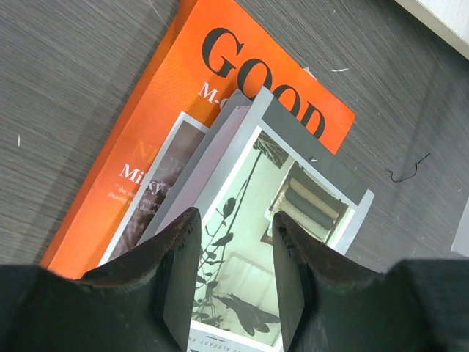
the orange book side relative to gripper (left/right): left
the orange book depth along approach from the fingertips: 0.13 metres
